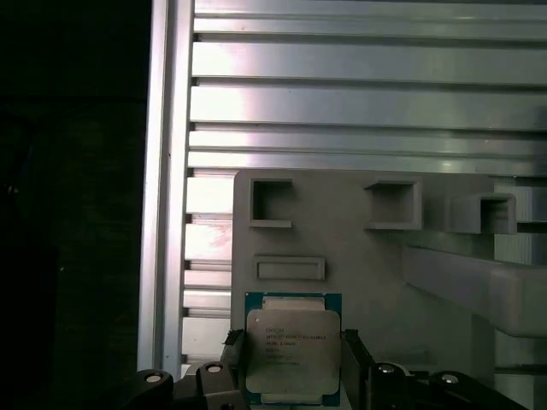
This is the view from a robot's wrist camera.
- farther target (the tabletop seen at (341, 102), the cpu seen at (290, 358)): the tabletop
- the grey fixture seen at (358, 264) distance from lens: 279 mm
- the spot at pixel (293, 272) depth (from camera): 270 mm
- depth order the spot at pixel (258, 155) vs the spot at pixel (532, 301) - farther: the spot at pixel (258, 155)
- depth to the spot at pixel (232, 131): 293 mm
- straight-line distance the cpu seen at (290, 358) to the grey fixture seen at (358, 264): 143 mm
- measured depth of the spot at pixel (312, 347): 152 mm
